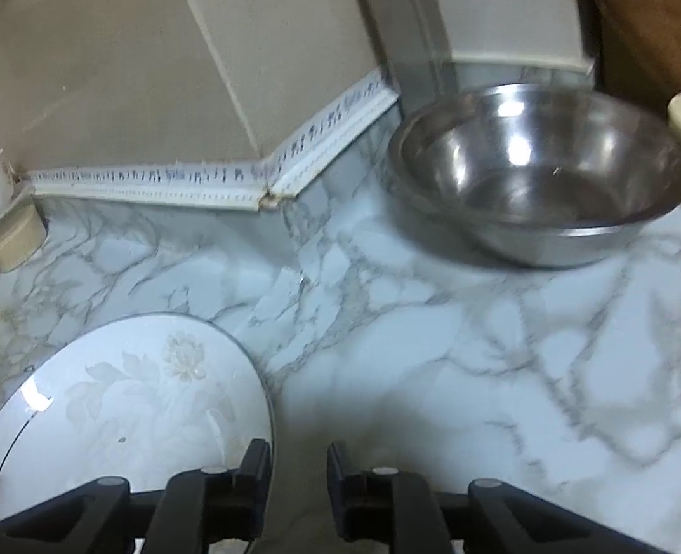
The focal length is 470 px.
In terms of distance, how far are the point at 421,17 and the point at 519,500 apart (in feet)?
1.22

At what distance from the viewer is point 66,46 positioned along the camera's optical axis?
0.917ft

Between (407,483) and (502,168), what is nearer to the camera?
(407,483)

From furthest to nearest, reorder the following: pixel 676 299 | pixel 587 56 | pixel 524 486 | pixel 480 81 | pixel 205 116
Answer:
1. pixel 480 81
2. pixel 587 56
3. pixel 205 116
4. pixel 676 299
5. pixel 524 486

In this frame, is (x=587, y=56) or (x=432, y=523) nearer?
(x=432, y=523)

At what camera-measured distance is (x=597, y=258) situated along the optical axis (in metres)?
0.24

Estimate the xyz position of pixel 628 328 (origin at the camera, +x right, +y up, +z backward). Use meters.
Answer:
(0.151, -0.021, -0.213)

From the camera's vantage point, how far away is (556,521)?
0.07 metres

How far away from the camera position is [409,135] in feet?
0.99

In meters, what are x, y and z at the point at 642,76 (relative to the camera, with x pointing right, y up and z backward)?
(0.258, 0.179, -0.317)

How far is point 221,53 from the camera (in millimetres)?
230

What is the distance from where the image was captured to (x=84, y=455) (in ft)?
0.70

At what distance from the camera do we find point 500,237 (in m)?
0.23

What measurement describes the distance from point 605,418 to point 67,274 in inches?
17.95

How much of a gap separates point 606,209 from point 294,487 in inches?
10.15

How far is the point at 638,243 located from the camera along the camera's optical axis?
0.827 ft

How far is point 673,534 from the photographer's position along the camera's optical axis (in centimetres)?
13.2

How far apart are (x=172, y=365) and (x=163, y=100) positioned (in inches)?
6.64

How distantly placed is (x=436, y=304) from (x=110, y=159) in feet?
0.98

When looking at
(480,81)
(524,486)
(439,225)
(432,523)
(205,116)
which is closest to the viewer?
(432,523)

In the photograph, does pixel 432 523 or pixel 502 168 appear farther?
pixel 502 168

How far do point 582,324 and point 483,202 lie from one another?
122 mm

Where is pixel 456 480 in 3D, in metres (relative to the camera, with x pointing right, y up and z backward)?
(0.050, -0.083, -0.181)
